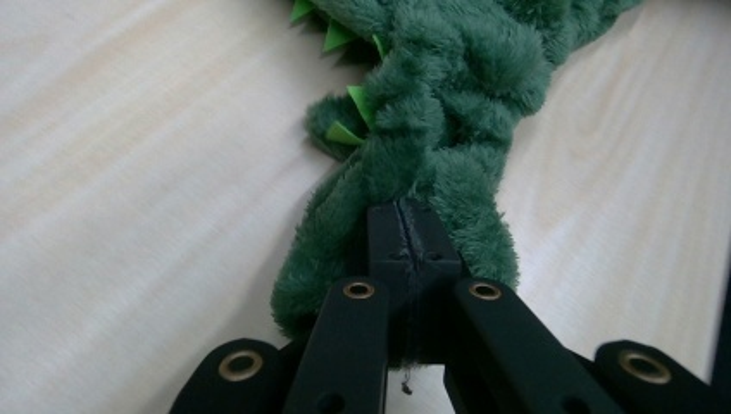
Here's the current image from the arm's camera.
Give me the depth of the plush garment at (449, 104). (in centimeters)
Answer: Estimated at 10.2 centimeters.
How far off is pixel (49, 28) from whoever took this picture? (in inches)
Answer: About 4.8 inches from the camera.
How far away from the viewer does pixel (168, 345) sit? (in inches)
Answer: 3.7 inches or so.
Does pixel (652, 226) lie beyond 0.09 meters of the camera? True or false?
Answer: True.
